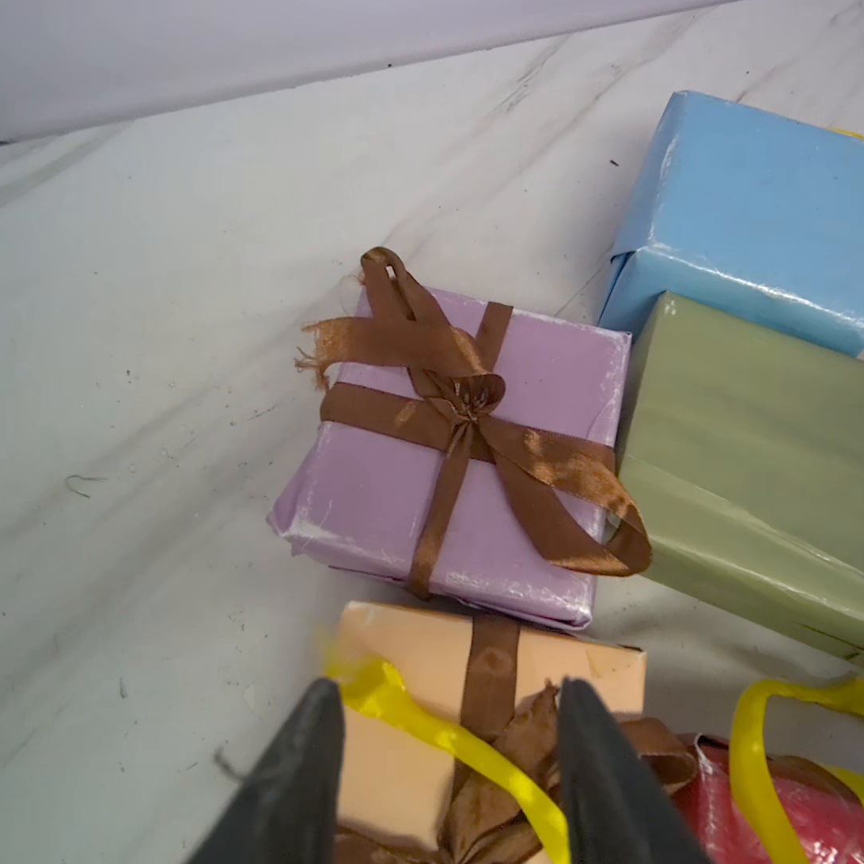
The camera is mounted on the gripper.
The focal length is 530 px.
is the peach-orange box at (411, 761) right of your jaws? Return JSON. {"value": false}
Tell me whether the tied brown bow at (460, 410) needs to go down or up in the image to reach the peach-orange box at (411, 761). Return JSON. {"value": "down"}
Answer down or up: on screen, which way is the peach-orange box at (411, 761) from the lilac box at (386, 482)? Return JSON. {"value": "down"}
Would moving the gripper left take it away from the lilac box at (386, 482)? Return JSON. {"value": false}
